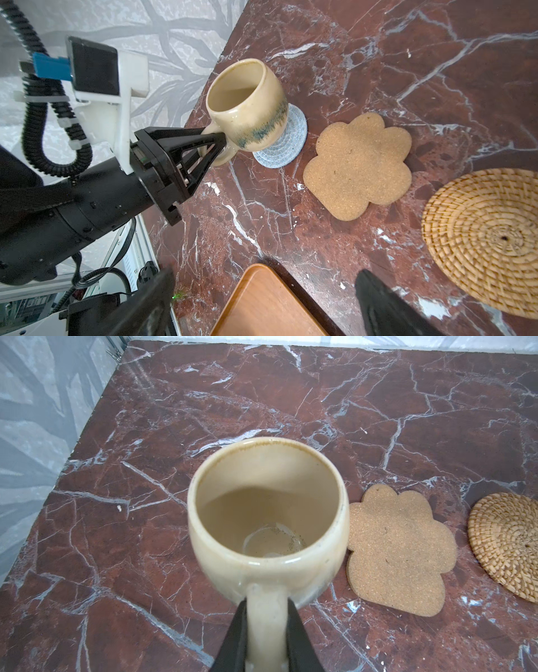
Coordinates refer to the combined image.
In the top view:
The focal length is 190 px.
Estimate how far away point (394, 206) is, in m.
0.206
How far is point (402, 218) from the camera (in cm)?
19.9
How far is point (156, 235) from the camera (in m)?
0.479
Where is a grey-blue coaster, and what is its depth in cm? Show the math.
Position in the image: (293, 136)
Edge pixels: (265, 166), (304, 115)
Span in the image = sqrt((304 - 265)^2 + (166 - 115)^2) = 64 px
Real span: about 9.7 cm
Distance = focal length * real span / span in the image = 190 * 9.7 / 64 = 28.8 cm
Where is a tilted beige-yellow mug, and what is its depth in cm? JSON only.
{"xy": [247, 107], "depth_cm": 20.2}
